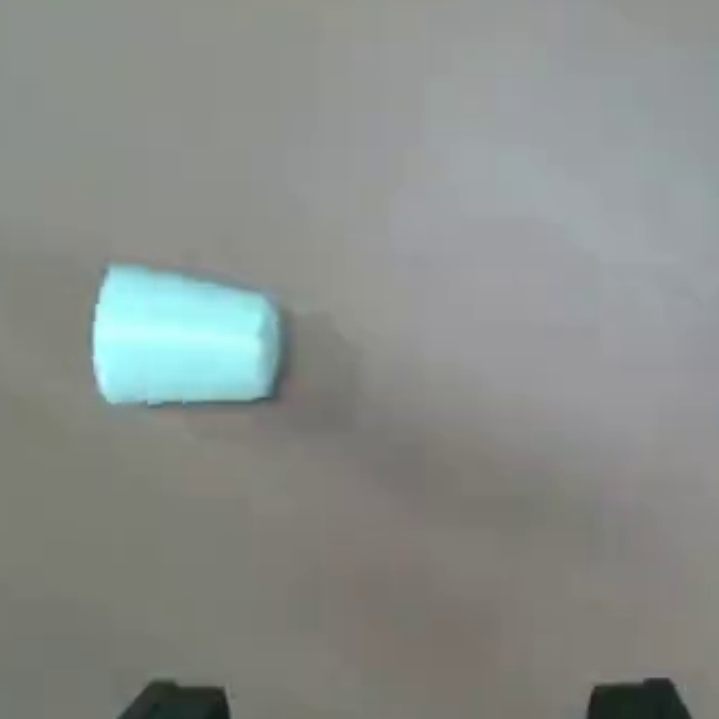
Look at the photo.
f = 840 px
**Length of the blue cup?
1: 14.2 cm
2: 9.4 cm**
2: 9.4 cm

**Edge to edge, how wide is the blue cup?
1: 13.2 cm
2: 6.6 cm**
2: 6.6 cm

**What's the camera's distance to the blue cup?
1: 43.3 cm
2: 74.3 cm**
1: 43.3 cm

